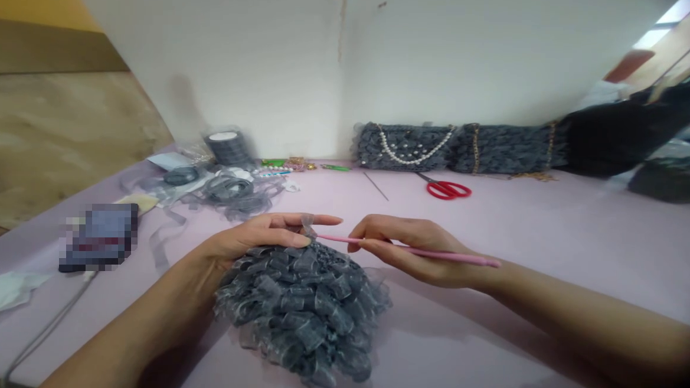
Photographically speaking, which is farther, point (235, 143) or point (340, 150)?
point (340, 150)

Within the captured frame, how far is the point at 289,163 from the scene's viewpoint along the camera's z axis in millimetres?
511

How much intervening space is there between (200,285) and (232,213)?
0.670 ft

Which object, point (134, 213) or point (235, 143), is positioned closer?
point (134, 213)

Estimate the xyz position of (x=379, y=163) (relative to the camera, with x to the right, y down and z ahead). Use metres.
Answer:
(0.083, -0.107, 0.526)

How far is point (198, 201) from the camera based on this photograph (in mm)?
358

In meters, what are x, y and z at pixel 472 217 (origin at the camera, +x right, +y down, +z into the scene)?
(0.222, 0.058, 0.388)

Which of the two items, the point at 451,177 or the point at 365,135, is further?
the point at 451,177

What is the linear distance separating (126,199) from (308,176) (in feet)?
1.40

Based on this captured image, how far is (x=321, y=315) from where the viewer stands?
126 millimetres

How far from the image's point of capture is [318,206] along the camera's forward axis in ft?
1.28

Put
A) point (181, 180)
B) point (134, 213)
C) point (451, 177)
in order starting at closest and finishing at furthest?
point (134, 213) < point (181, 180) < point (451, 177)

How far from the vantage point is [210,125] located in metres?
0.43

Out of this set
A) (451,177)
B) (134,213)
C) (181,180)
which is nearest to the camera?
(134,213)

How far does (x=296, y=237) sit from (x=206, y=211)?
29.5 centimetres

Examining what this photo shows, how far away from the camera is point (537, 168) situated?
0.56m

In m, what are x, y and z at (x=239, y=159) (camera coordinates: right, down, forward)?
(-0.285, -0.125, 0.460)

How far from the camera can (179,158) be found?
457 mm

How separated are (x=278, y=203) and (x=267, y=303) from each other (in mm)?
291

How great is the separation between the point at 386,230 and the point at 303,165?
408 mm

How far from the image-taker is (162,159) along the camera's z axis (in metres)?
0.42

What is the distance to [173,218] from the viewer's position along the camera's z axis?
30.3cm

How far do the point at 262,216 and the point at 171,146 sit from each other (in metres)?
0.55
